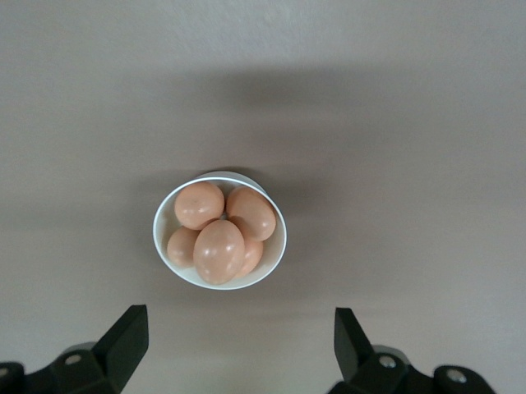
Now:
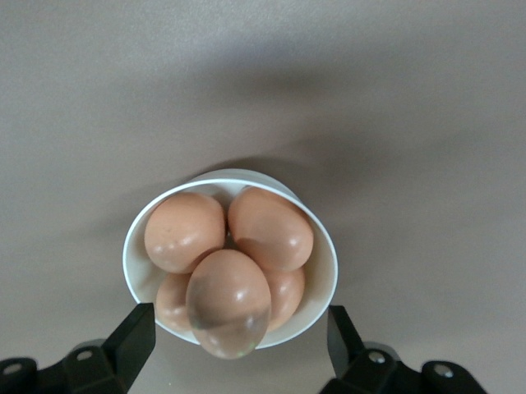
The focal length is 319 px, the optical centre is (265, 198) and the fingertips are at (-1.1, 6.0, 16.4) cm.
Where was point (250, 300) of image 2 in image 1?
[233, 252]
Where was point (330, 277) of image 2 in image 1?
[279, 251]
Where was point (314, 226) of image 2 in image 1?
[277, 217]
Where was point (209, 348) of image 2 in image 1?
[202, 275]
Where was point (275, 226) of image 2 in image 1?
[256, 212]
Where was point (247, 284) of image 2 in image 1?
[234, 242]
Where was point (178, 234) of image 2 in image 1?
[199, 205]
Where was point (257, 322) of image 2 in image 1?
[232, 269]
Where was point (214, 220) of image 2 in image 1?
[219, 201]
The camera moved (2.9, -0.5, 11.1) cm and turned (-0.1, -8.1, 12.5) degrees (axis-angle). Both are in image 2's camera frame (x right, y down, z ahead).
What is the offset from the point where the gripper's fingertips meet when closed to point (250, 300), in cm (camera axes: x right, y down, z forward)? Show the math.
Same point in image 1: (233, 252)
Lens distortion: small
With the camera's turn undone = (233, 252) rotated by (0.1, 8.1, -12.5) degrees = (290, 252)
Shift in y = 252 - 300 = -48 px
Pixels from centre = 252 - 198 = 54 px
Depth = (focal length × move down - pixels from centre × move ahead) / shift = (319 × (-0.5) - 54 × 11.1) / (-48) = (-159.5 - 599.4) / (-48) = -758.9 / (-48) = 15.8 cm
Right of the camera = (x - centre x) × depth / focal length = (250 - 265) × 15.8 / 319 = -0.7 cm
Down from the camera = (y - centre y) × depth / focal length = (300 - 198) × 15.8 / 319 = 5.1 cm
Offset = (right, down, depth) - fingertips = (-0.7, 5.1, 15.8) - (-1.1, 6.0, 16.4) = (0.4, -0.9, -0.6) cm
Would closing now pinch that exact spot? yes
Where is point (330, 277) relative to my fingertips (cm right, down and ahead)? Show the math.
Same point in image 1: (279, 251)
Lens distortion: small
With the camera's turn undone = (279, 251) rotated by (0.1, 8.1, -12.5) degrees = (336, 242)
Shift in y = 242 - 277 = -35 px
Pixels from centre = 242 - 198 = 44 px
Depth = (focal length × move down - pixels from centre × move ahead) / shift = (319 × (-0.5) - 44 × 11.1) / (-35) = (-159.5 - 488.4) / (-35) = -647.9 / (-35) = 18.5 cm
Right of the camera = (x - centre x) × depth / focal length = (330 - 265) × 18.5 / 319 = 3.8 cm
Down from the camera = (y - centre y) × depth / focal length = (277 - 198) × 18.5 / 319 = 4.6 cm
Offset = (right, down, depth) - fingertips = (3.8, 4.6, 18.5) - (-1.1, 6.0, 16.4) = (4.9, -1.4, 2.1) cm
Would closing now pinch that exact spot? no
